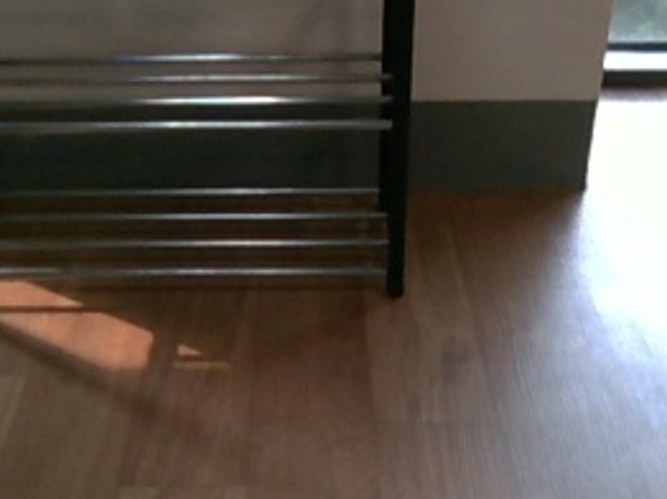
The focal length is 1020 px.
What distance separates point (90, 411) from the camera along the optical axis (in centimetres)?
89.2

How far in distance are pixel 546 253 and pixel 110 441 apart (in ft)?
1.794

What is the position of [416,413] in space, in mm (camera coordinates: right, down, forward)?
(73, 145, 889)

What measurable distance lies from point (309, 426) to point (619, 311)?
36.5cm

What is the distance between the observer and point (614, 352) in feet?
3.192

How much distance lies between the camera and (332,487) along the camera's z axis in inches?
31.76

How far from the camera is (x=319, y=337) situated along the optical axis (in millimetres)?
998

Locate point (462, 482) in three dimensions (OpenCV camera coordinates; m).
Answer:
(0.104, 0.189, 0.812)

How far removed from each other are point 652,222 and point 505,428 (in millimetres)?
453

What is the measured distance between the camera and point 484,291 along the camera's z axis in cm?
107.9

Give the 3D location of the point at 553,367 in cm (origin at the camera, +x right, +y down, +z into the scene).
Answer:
(20.6, 11.2, 95.2)

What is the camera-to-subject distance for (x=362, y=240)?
1.134 metres

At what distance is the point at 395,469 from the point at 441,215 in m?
0.481

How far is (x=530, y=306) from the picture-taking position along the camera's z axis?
105.1cm

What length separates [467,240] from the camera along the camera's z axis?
1182 millimetres

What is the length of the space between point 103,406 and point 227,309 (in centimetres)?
19.4

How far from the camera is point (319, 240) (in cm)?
114.8

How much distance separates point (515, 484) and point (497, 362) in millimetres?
172
